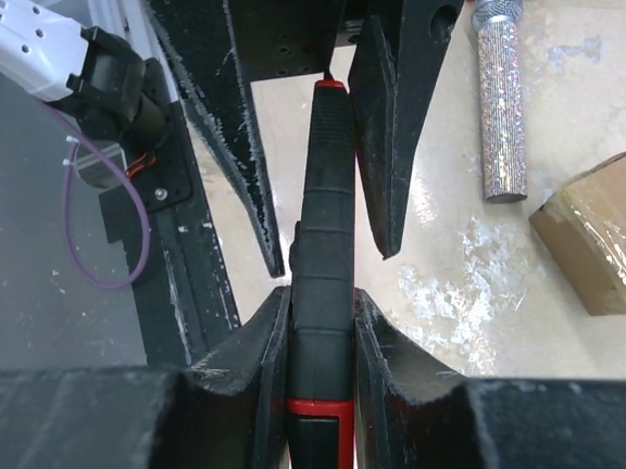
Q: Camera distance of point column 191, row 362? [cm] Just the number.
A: 45.4
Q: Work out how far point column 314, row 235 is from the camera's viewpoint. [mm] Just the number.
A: 124
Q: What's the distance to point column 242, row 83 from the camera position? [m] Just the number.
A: 0.115
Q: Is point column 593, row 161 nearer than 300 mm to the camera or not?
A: No.
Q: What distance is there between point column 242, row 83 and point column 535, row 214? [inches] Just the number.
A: 14.5
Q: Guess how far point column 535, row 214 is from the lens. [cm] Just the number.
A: 40.0
